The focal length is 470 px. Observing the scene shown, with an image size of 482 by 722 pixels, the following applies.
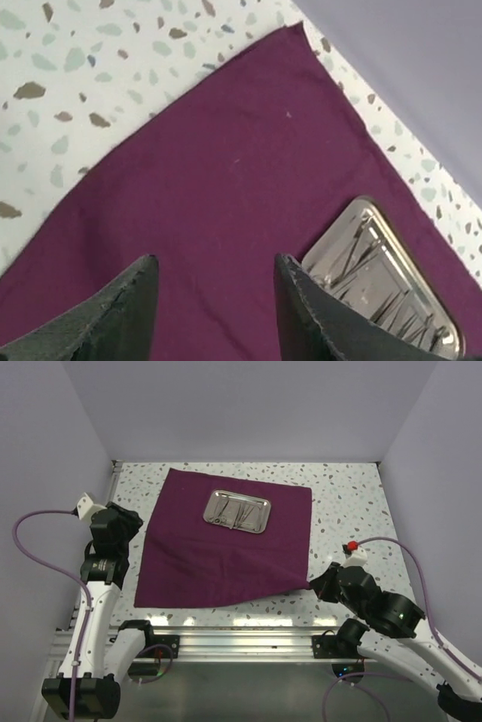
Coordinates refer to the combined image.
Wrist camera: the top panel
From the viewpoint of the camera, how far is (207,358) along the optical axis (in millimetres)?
393

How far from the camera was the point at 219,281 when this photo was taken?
1.376ft

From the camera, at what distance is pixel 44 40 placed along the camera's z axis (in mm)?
393

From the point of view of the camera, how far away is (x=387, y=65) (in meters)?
0.61

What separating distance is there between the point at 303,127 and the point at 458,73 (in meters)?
0.21

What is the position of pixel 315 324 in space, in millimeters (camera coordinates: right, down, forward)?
(14, 27, 88)

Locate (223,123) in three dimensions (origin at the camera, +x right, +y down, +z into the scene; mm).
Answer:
(-17, -58, 470)

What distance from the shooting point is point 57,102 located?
38.4 centimetres

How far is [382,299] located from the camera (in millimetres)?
524

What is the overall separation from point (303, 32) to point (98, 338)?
0.54 meters

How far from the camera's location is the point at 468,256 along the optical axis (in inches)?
25.39

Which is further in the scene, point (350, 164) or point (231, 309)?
point (350, 164)

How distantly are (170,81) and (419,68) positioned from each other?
332 millimetres

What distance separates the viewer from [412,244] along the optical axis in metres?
0.58

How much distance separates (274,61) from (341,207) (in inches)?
7.26

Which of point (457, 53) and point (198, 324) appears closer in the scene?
point (198, 324)

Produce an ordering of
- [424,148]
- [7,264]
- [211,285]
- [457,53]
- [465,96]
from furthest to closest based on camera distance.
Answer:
[424,148], [465,96], [457,53], [211,285], [7,264]
